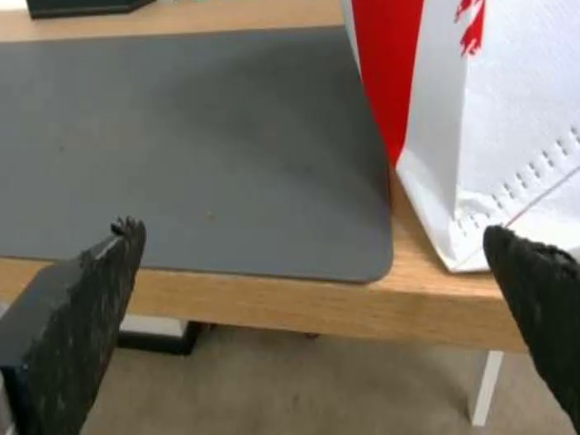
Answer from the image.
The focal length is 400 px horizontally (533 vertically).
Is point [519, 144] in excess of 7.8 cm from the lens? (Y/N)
Y.
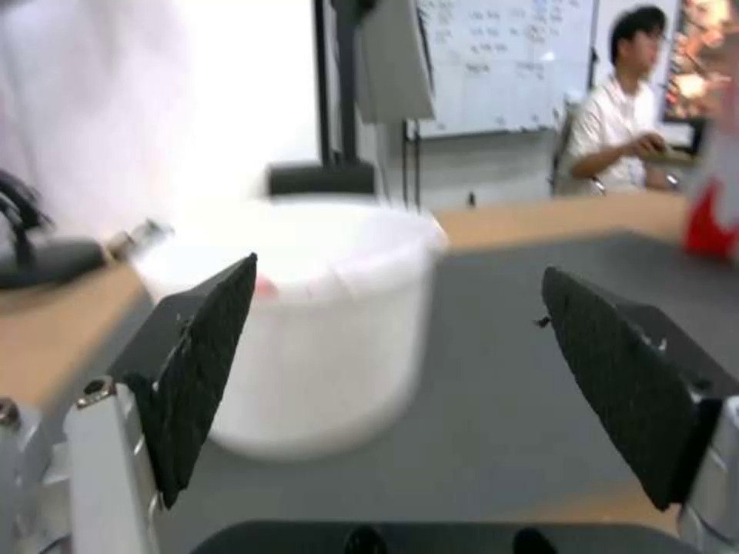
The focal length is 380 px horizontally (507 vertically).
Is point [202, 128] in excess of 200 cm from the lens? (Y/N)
N.
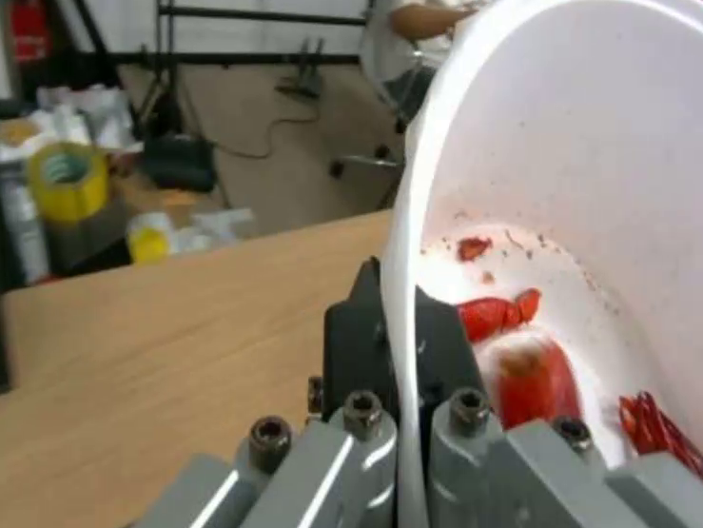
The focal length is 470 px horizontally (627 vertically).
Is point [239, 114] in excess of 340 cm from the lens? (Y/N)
N.
